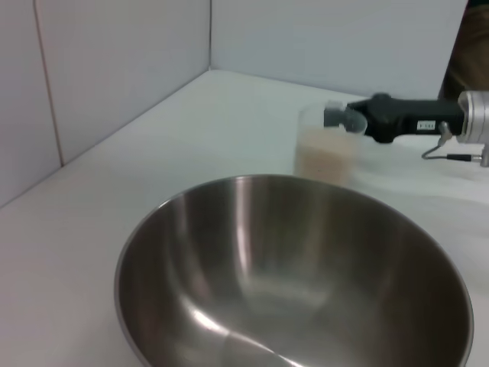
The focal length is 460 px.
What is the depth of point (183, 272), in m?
0.369
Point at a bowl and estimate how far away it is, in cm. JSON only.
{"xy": [250, 271], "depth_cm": 40.3}
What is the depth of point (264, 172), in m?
0.565
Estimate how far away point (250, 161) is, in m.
0.586
